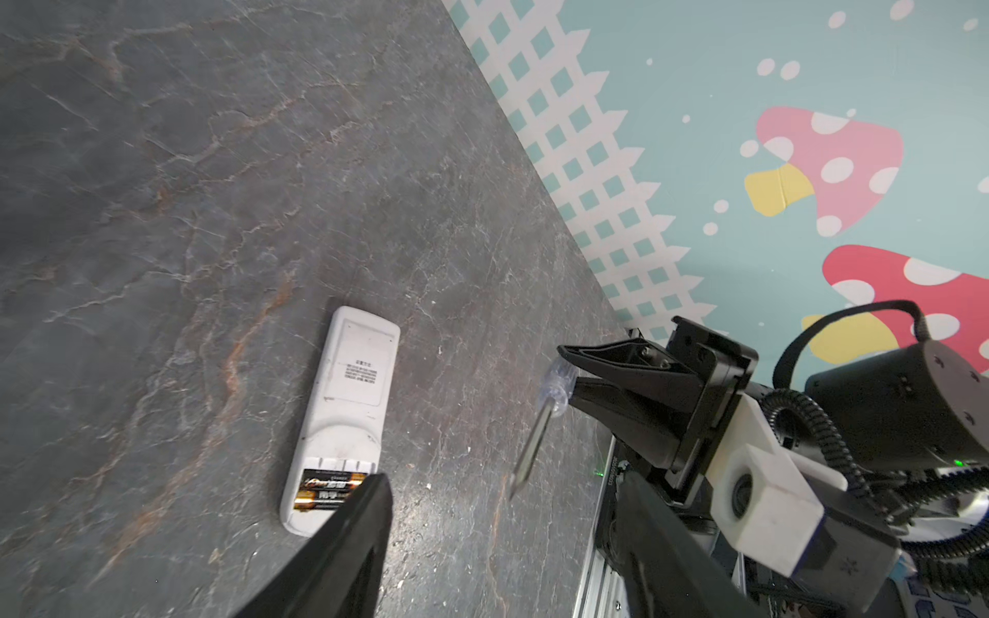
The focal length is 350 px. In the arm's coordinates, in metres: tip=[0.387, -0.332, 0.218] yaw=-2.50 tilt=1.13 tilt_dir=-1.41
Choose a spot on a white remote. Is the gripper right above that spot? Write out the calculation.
White remote: pixel (338, 449)
Where the gripper would land: (273, 492)
Gap right in the image ≈ 0.029 m
Gap up in the image ≈ 0.024 m
Image right, in the arm's axes = (cos(yaw), sin(yaw)) = (cos(-2.50), sin(-2.50)) = (-0.801, -0.598)
Image up, in the arm's axes = (-sin(yaw), cos(yaw)) = (0.598, -0.801)
Move = gap right × image right + gap up × image up = 0.029 × (-0.801, -0.598) + 0.024 × (0.598, -0.801) = (-0.009, -0.037) m
New position = tip + move = (0.387, -0.332) + (-0.009, -0.037) = (0.378, -0.369) m
Distance to move = √((-0.009)² + (-0.037)²) = 0.038 m
Lined up (within 0.02 m)? 0.038 ≥ 0.02, so no
